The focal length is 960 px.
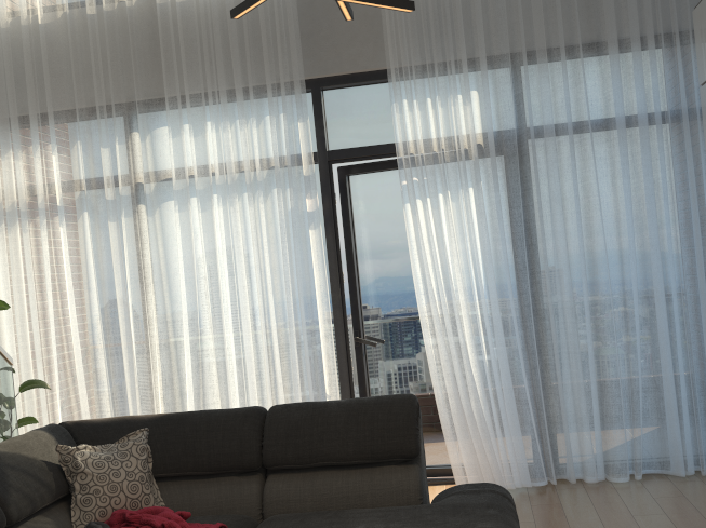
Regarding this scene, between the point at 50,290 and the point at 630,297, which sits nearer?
the point at 630,297

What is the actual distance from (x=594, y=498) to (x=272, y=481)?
200cm

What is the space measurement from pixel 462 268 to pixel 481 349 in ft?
1.53

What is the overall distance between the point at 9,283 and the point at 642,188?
3.75m

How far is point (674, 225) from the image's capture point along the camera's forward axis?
5419 mm

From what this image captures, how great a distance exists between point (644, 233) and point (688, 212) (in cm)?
29

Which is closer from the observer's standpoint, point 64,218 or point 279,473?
point 279,473

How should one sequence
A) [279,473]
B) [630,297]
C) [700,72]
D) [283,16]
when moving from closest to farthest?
[279,473], [700,72], [630,297], [283,16]

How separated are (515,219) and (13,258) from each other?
2983mm

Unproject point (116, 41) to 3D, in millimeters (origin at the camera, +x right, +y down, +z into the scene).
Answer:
(-1408, -1323, 5705)

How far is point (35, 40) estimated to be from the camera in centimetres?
586

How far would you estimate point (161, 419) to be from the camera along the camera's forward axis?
410 cm

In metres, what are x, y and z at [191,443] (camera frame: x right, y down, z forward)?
(-0.67, 0.75, 3.97)

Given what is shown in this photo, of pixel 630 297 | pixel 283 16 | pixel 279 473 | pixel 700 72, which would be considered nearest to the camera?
pixel 279 473

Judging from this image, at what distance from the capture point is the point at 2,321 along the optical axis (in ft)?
19.0

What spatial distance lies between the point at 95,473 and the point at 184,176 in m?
2.35

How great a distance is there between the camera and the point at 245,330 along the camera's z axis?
5607mm

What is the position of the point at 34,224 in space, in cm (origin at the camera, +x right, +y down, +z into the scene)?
(-196, -25, 587)

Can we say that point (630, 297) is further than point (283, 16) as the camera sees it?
No

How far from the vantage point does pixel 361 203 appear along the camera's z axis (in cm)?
599

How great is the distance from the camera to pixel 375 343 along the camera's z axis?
5865mm

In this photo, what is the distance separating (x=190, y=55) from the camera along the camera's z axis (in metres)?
5.63

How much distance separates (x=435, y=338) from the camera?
17.5 feet
